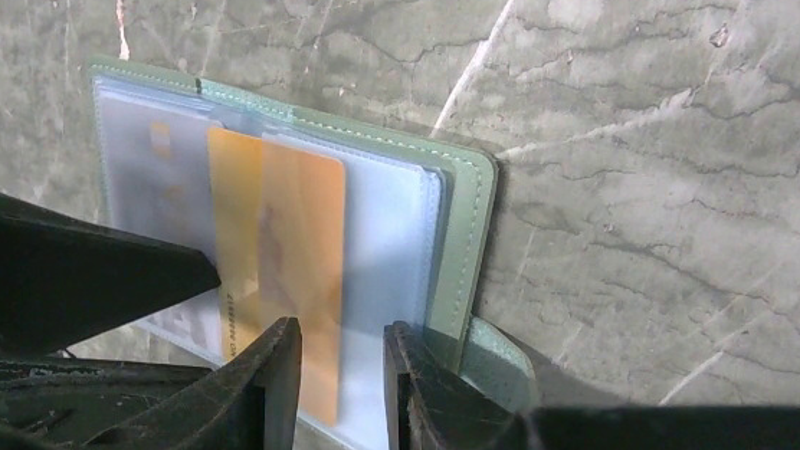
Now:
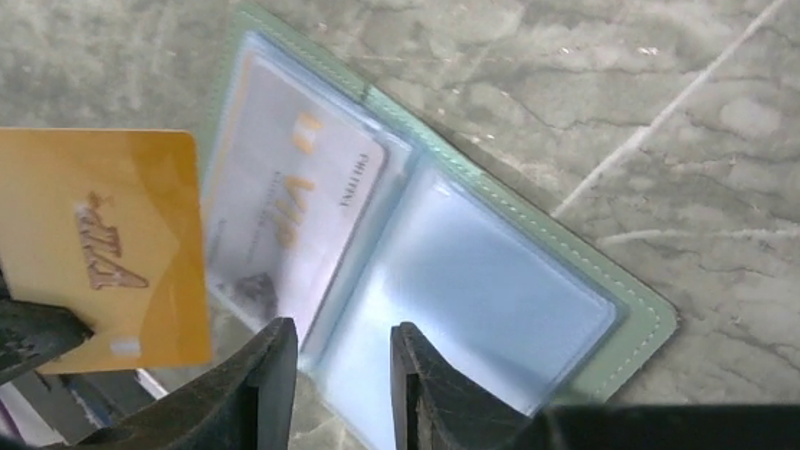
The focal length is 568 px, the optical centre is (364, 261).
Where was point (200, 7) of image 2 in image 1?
[93, 16]
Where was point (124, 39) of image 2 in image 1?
[39, 63]
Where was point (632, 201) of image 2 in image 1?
[489, 122]
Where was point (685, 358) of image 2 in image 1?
[571, 279]
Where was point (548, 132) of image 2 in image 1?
[402, 68]
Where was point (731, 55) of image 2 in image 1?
out of view
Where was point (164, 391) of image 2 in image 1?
hidden
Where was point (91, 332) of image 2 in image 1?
moved
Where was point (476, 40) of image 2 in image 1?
out of view
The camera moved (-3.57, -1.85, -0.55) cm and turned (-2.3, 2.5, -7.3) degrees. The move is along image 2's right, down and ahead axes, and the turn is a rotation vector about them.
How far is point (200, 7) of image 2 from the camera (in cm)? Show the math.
Match in image 1: (93, 16)
Lens distortion: small
Without the rotation = (93, 16) rotated by (2.3, -2.5, 7.3) degrees = (93, -53)
Shift in x = 93 - 200 = -107 px
Pixels from centre = 93 - 364 = -271 px
Depth = (focal length * move right - pixels from centre * move ahead) / shift = (568 * (-3.57) - (-271) * (-0.55)) / (-107) = (-2027.76 - 149.05) / (-107) = -2176.81 / (-107) = 20.3 cm
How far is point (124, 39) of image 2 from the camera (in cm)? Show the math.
Match in image 1: (39, 63)
Lens distortion: small
Without the rotation = (39, 63) rotated by (2.3, -2.5, 7.3) degrees = (30, -12)
Shift in x = 30 - 124 = -94 px
Pixels from centre = 30 - 364 = -334 px
Depth = (focal length * move right - pixels from centre * move ahead) / shift = (568 * (-3.57) - (-334) * (-0.55)) / (-94) = (-2027.76 - 183.7) / (-94) = -2211.46 / (-94) = 23.5 cm
